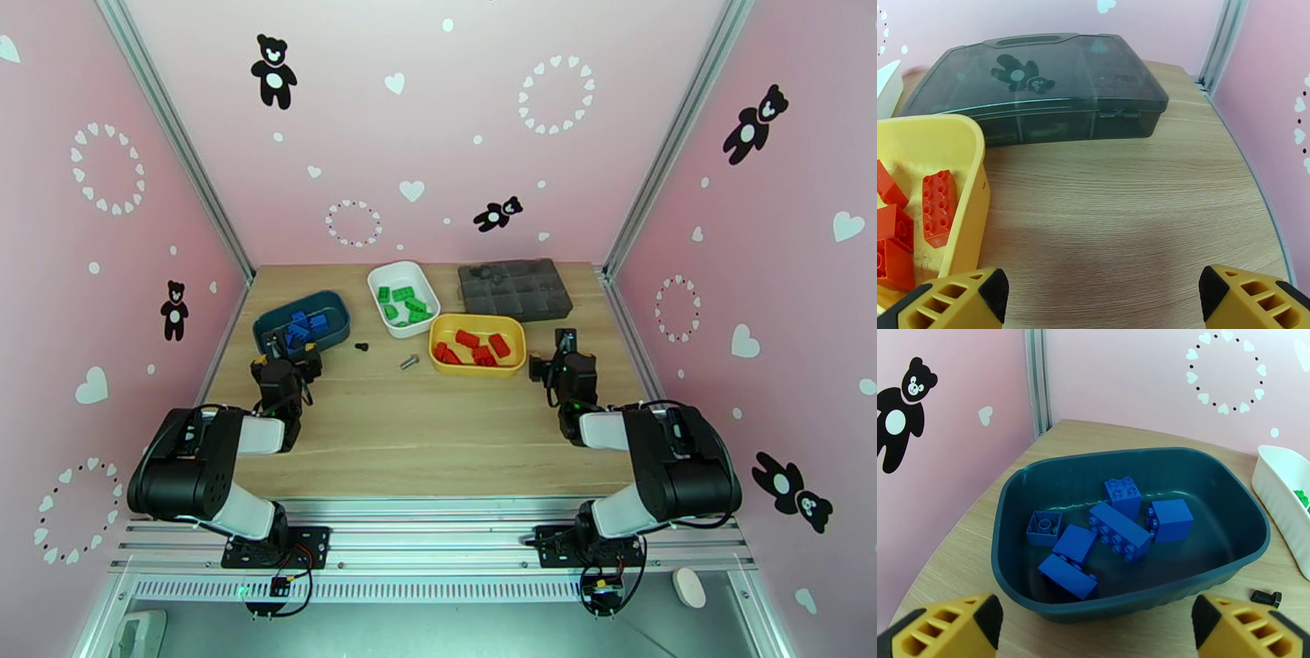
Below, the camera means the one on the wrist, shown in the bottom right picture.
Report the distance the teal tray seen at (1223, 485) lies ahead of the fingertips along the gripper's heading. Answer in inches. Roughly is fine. about 6 inches
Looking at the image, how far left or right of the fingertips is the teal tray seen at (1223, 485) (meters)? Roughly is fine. 0.15 meters to the right
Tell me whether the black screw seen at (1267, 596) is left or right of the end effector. right
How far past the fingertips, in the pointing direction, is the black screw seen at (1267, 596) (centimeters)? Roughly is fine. about 3 centimeters
